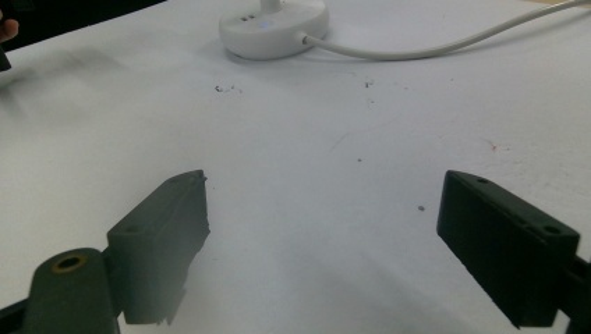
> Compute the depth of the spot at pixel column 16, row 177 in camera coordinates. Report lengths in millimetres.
Its depth is about 219 mm.
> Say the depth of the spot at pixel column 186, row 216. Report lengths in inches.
The camera is 3.2 in from the spot at pixel column 186, row 216.
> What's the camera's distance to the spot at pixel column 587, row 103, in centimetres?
Looks like 19.0 cm.
